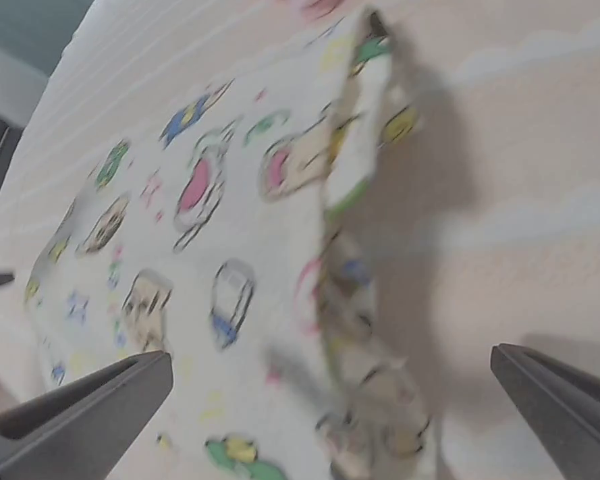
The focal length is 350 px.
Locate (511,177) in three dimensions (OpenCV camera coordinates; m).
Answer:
(0.081, -0.022, 0.119)

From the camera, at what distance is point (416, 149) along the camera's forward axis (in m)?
0.15

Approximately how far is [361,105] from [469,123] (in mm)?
61

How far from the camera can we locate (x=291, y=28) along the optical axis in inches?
9.02

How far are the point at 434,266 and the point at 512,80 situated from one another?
0.288ft

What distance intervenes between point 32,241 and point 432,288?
1.847ft

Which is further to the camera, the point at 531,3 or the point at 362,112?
the point at 531,3

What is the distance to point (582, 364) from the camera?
0.299 feet

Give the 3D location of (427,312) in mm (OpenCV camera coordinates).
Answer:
(48, 28, 127)

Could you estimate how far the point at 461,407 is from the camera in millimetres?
111

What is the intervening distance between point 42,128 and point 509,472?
3.306ft

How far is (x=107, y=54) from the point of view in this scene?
55.6cm

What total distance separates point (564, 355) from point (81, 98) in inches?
28.93

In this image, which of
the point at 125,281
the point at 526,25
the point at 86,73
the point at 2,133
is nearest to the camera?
the point at 526,25

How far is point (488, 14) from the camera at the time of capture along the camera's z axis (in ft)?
0.45

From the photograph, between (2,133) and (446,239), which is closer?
(446,239)

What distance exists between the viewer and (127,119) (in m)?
0.36

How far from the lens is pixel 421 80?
153 millimetres

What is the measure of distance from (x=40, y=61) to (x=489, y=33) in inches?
116.30

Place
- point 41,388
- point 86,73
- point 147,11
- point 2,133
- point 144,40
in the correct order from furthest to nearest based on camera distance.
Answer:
point 2,133, point 86,73, point 147,11, point 144,40, point 41,388

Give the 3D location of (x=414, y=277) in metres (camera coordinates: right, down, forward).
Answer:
(0.045, 0.015, 0.134)

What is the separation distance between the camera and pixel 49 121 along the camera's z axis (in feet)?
2.29

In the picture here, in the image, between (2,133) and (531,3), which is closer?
(531,3)
